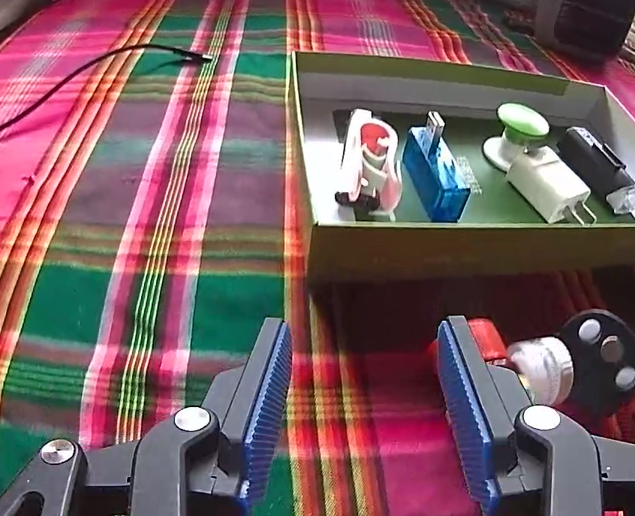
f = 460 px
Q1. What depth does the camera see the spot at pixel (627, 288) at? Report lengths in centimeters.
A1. 21.3 centimeters

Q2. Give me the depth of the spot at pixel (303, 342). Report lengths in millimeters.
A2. 181 millimeters

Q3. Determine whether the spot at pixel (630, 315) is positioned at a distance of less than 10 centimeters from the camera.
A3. no

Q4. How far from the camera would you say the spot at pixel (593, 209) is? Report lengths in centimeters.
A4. 24.9 centimeters

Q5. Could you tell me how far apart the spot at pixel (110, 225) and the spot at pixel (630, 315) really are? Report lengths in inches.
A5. 10.5 inches

